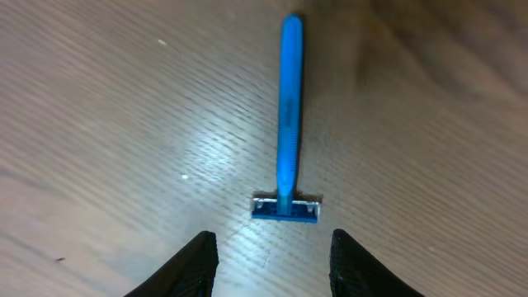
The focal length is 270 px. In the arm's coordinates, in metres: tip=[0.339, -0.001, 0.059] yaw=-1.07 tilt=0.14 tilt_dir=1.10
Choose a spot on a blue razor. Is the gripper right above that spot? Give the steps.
Blue razor: at (279, 207)
Going straight down, the gripper lands at: (273, 170)
Offset right in the image ≈ 0.004 m
Offset up in the image ≈ -0.024 m
Image right, in the arm's axes = (cos(yaw), sin(yaw)) = (cos(-1.07), sin(-1.07)) = (0.480, -0.877)
Image up, in the arm's axes = (-sin(yaw), cos(yaw)) = (0.877, 0.480)
Move = offset right · image right + offset up · image up = 0.004 · (0.480, -0.877) + (-0.024) · (0.877, 0.480) = (-0.019, -0.015) m
New position = tip + move = (0.339, -0.001) + (-0.019, -0.015) = (0.320, -0.016) m
Distance to move = √((-0.019)² + (-0.015)²) = 0.024 m
Lined up (within 0.02 m)? 0.024 ≥ 0.02, so no
